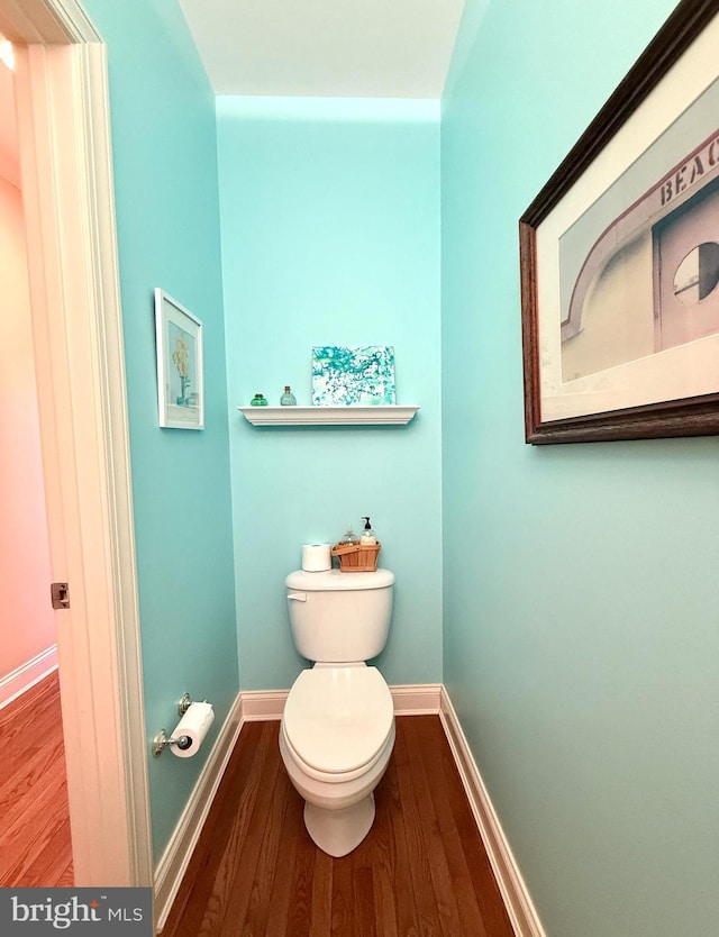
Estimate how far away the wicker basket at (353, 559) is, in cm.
166.6
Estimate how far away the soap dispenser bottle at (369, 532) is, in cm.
169.4
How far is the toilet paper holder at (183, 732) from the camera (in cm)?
106.2
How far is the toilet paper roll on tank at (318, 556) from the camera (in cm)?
166.8
